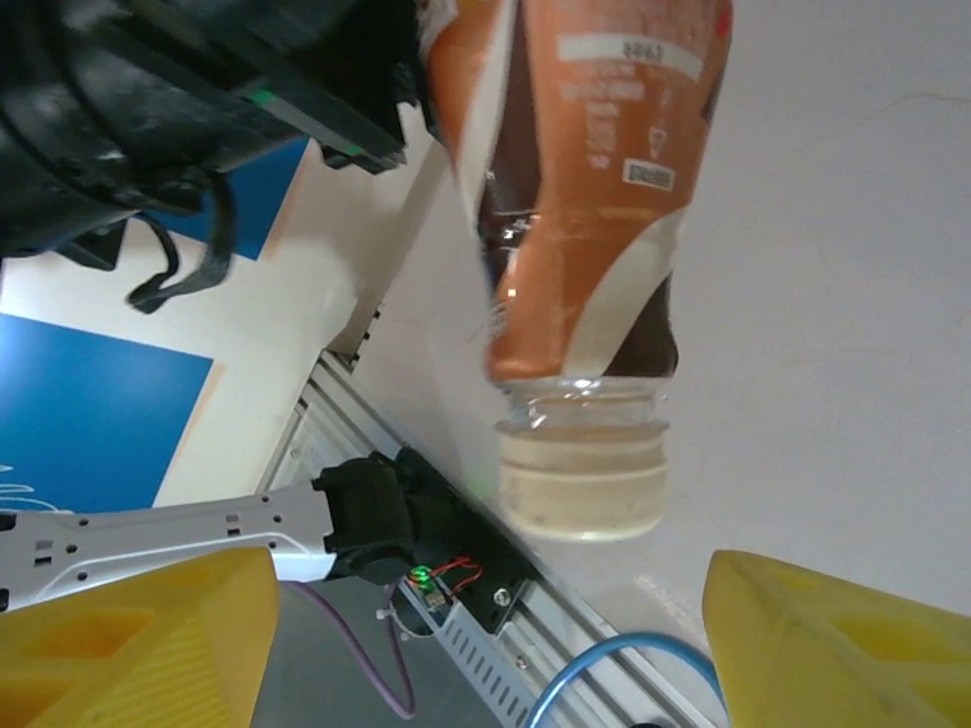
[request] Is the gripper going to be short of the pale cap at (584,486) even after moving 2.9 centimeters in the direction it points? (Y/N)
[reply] N
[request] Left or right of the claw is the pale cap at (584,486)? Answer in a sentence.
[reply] Relative to the end effector, the pale cap at (584,486) falls on the right.
